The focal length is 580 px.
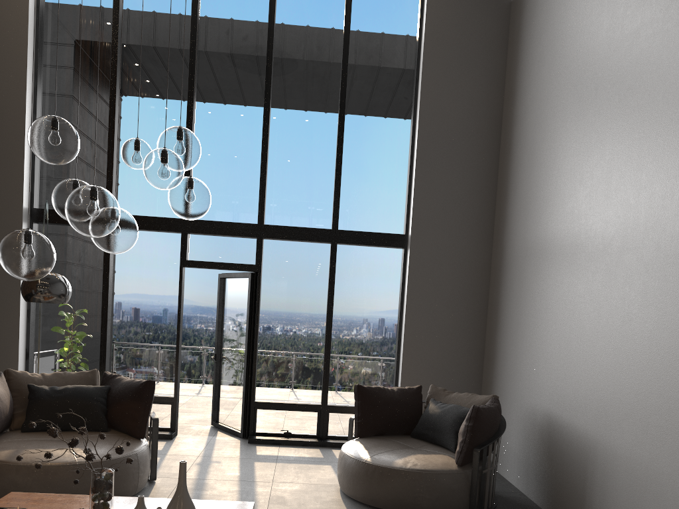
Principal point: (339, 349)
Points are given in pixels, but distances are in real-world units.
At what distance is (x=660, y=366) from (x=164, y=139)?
3.03 m

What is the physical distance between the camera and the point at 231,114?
6.66 meters

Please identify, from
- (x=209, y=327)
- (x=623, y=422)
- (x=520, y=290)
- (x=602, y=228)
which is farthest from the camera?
(x=209, y=327)

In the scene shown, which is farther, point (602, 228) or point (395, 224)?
point (395, 224)

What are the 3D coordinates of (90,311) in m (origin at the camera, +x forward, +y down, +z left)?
(6.71, -0.44, 2.88)

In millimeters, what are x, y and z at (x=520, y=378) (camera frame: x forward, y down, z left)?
(5579, 280, -1743)

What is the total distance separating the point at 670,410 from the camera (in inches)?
130

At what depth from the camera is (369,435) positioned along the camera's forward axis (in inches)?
216

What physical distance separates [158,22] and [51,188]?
7.31 ft

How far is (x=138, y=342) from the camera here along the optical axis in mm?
6765

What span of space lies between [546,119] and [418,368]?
288cm

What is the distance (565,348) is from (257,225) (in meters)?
3.69

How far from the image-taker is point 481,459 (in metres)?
4.92

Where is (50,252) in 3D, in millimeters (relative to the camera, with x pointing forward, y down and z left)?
(2675, -443, 1331)

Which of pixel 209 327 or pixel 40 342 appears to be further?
pixel 209 327

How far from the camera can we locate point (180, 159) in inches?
106

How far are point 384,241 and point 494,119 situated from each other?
6.03 feet

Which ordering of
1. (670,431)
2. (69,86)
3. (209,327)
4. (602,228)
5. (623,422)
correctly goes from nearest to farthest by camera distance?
(670,431) < (623,422) < (602,228) < (69,86) < (209,327)

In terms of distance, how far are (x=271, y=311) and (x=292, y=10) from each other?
136 inches

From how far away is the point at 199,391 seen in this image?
10.5 meters

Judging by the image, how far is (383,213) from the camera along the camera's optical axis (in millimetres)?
6839

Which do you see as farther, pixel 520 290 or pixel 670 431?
pixel 520 290

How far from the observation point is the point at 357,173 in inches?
267
